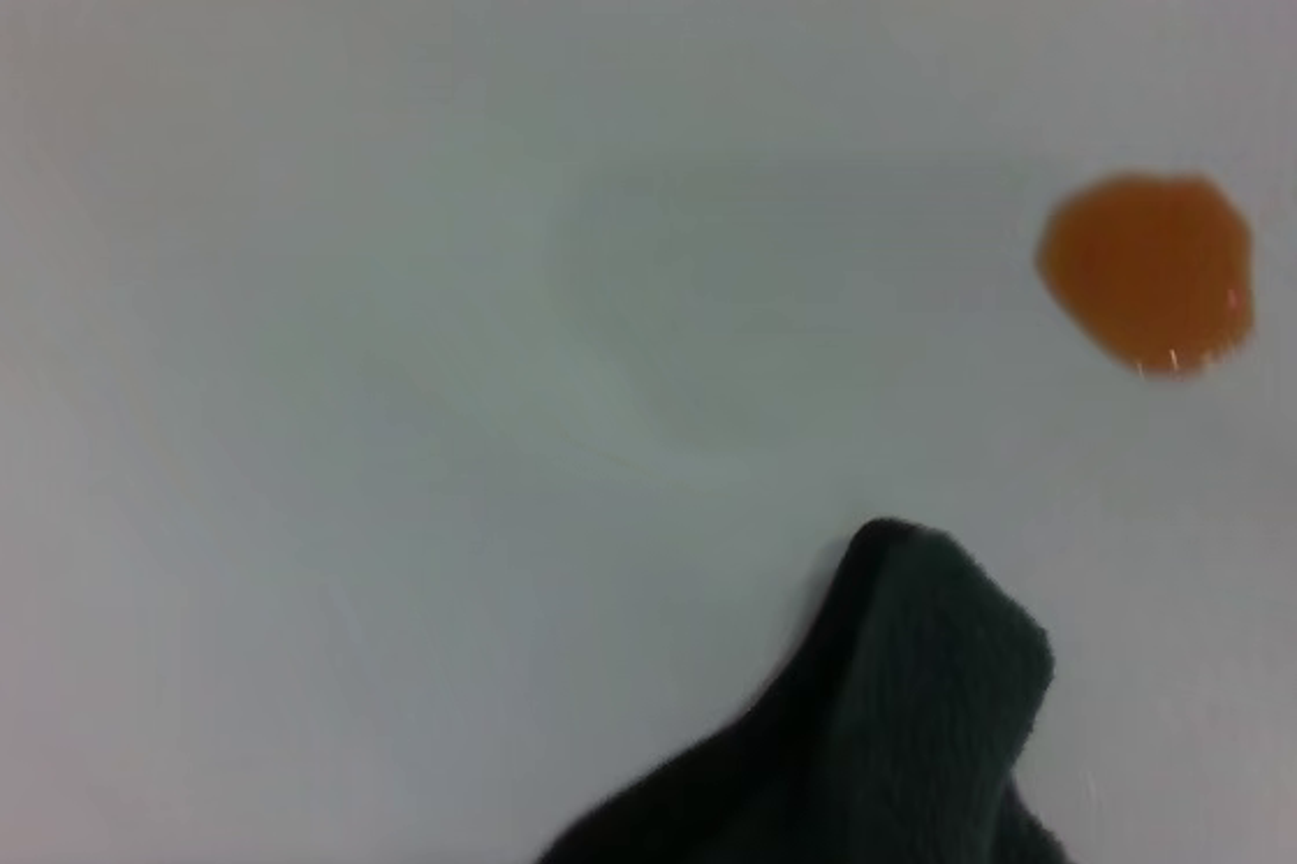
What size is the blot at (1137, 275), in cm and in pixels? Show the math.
Real span ≈ 4.0 cm
Endpoints: (1041, 275), (1251, 275)
Span in pixels = 1251 − 1041 = 210 px
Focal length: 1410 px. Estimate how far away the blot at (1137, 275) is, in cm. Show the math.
Distance = focal length × real span ÷ span in pixels = 1410 × 4.0 ÷ 210 = 26.9 cm
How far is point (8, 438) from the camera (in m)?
0.234
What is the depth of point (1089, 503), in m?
0.244
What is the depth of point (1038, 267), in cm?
26.7
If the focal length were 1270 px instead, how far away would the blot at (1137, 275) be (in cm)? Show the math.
Distance = focal length × real span ÷ span in pixels = 1270 × 4.0 ÷ 210 = 24.2 cm
